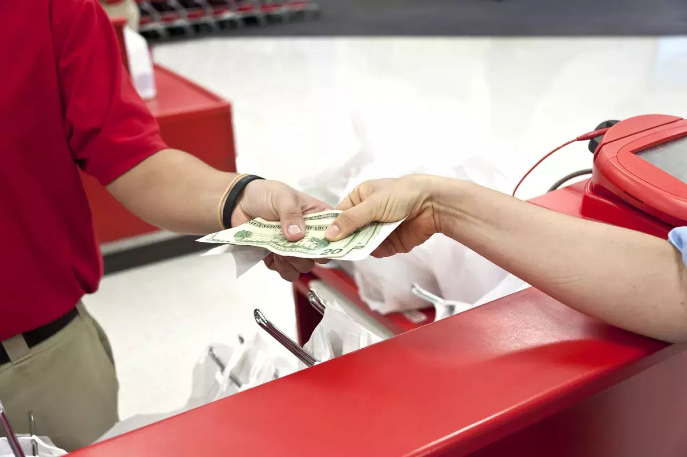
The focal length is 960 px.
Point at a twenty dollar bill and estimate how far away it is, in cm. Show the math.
Pixel: (310, 238)
Opposite edges: (198, 240), (387, 235)
Size in the image = sqrt((387 - 198)^2 + (240 - 235)^2) = 189 px
Actual size ≈ 16.0 cm
Distance = focal length * actual size / size in the image = 960 * 16.0 / 189 = 81.3 cm
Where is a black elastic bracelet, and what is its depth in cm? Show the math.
Pixel: (235, 199)
Opposite edges: (222, 223), (249, 174)
Size in the image = sqrt((249 - 222)^2 + (223 - 174)^2) = 56 px
Actual size ≈ 5.3 cm
Distance = focal length * actual size / size in the image = 960 * 5.3 / 56 = 90.9 cm
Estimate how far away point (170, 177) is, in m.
0.925
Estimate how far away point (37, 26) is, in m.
0.857
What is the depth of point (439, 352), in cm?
74.4
